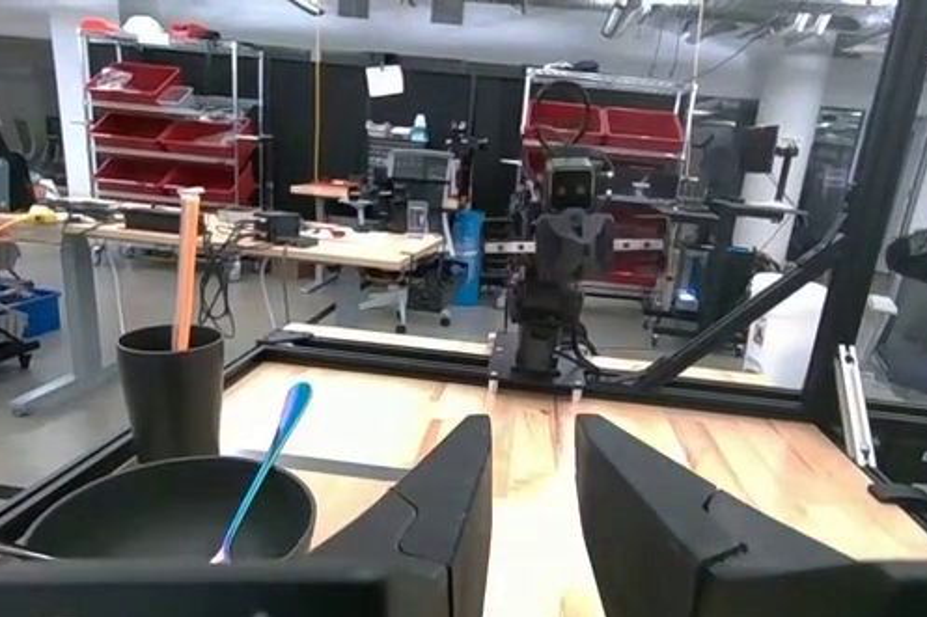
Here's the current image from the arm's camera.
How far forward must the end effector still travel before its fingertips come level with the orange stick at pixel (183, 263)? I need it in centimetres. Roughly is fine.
approx. 30 cm
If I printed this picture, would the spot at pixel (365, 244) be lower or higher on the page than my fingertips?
higher
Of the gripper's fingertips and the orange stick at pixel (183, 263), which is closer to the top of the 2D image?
the orange stick at pixel (183, 263)
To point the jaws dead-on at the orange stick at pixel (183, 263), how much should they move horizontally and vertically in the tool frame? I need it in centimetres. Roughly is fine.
left: 21 cm / down: 3 cm
